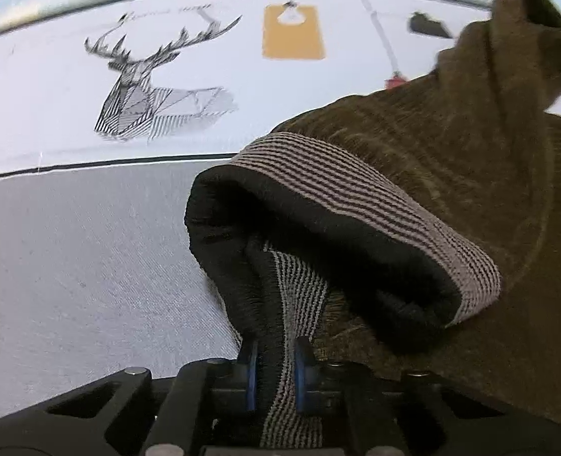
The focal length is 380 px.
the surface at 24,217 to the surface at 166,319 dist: 16.5 centimetres
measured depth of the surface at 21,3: 49.4 centimetres
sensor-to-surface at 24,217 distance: 26.8 centimetres
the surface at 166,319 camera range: 23.0 centimetres
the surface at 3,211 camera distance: 27.1 centimetres
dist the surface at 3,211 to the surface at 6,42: 38.4 centimetres
